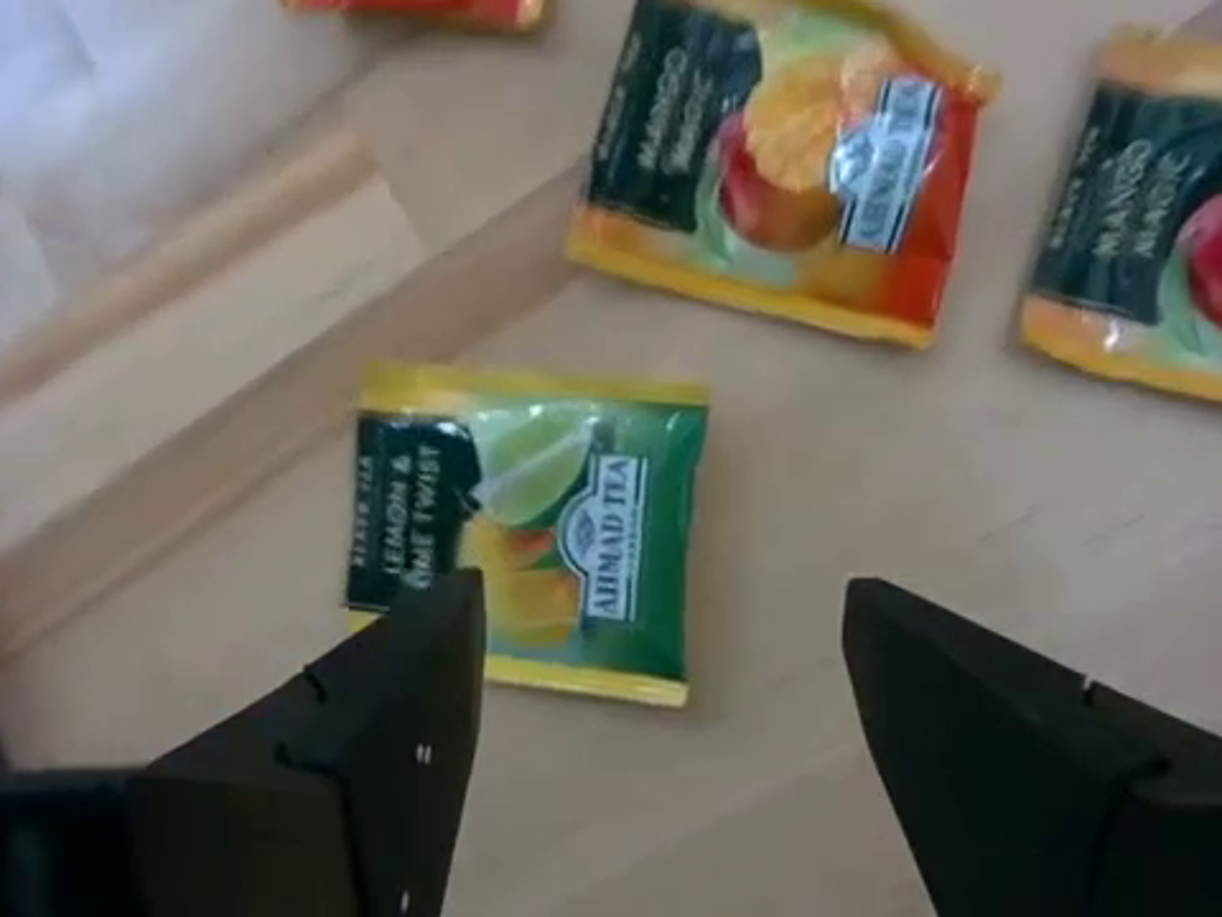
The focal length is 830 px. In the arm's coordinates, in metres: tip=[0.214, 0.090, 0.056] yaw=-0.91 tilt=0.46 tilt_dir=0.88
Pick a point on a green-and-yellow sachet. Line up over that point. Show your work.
Green-and-yellow sachet: pixel (525, 531)
Spot straight below the gripper: (683, 589)
Gap right in the image ≈ -0.033 m
Gap up in the image ≈ 0.012 m
Image right, in the arm's axes = (cos(yaw), sin(yaw)) = (cos(-0.91), sin(-0.91)) = (0.614, -0.790)
Image up, in the arm's axes = (-sin(yaw), cos(yaw)) = (0.790, 0.614)
Move = gap right · image right + gap up · image up = -0.033 · (0.614, -0.790) + 0.012 · (0.790, 0.614) = (-0.011, 0.033) m
New position = tip + move = (0.214, 0.090) + (-0.011, 0.033) = (0.203, 0.123) m
Length of the move = √((-0.011)² + 0.033²) = 0.035 m
Lined up to begin with (within 0.02 m)? 0.035 ≥ 0.02, so no
